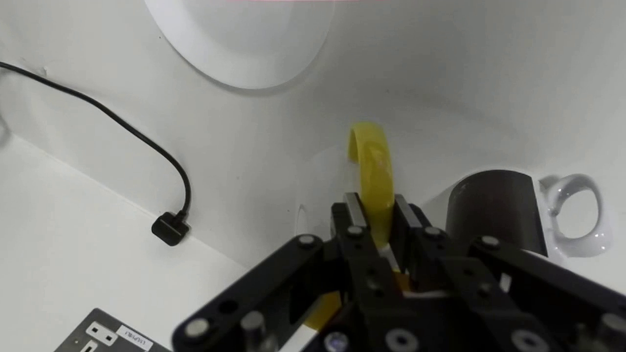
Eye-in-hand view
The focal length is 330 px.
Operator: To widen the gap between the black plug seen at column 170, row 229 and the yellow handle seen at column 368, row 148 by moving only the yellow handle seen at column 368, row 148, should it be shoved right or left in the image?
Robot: right
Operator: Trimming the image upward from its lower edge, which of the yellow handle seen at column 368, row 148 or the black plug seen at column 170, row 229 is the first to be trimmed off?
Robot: the black plug
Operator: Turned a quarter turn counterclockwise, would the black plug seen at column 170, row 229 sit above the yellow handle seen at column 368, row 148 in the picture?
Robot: no
